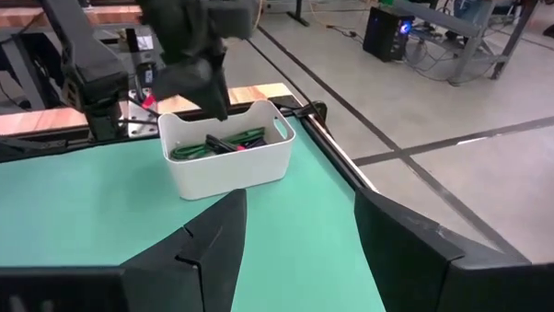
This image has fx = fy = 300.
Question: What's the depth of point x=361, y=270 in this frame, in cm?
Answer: 36.9

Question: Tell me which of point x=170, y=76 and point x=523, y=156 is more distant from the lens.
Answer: point x=523, y=156

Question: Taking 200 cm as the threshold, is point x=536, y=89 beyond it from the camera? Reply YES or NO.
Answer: YES

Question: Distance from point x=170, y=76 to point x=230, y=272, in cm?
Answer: 24.5

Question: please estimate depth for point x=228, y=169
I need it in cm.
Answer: 42.9

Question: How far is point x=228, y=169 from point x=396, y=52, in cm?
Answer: 340.8

